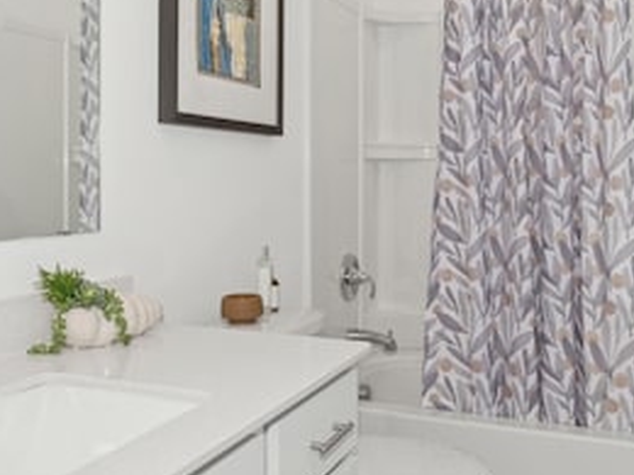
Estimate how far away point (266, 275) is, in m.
2.195
